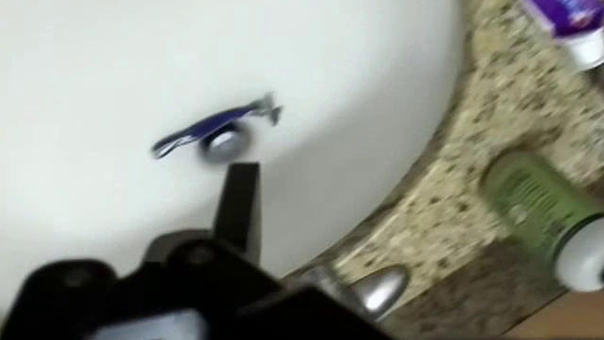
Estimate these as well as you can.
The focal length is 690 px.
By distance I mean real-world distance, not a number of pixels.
<question>Can you measure the spot at pixel (275, 199) to the spot at pixel (232, 239)?</question>
<answer>45.0 cm</answer>
<question>Tell which is farther away: the spot at pixel (232, 239) or the spot at pixel (311, 203).</question>
<answer>the spot at pixel (311, 203)</answer>
<question>What is the direct line distance between the spot at pixel (177, 308) and the spot at pixel (591, 241)?</question>
<answer>50.6 cm</answer>
